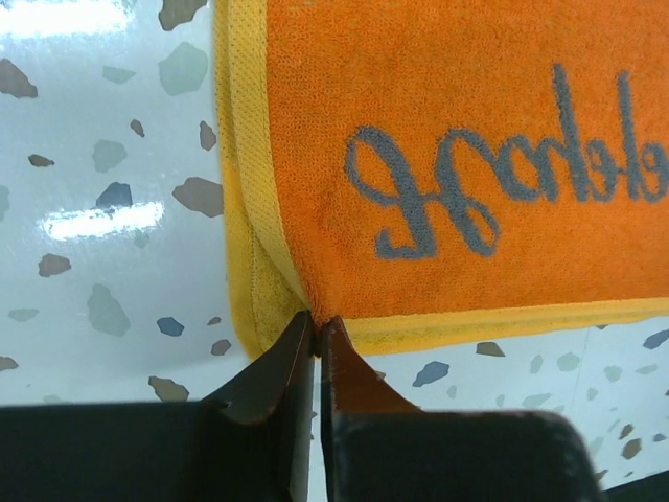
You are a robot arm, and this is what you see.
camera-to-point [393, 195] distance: 15 cm.
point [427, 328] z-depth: 17 cm.
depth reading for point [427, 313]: 16 cm.
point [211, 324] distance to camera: 15 cm.
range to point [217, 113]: 13 cm.
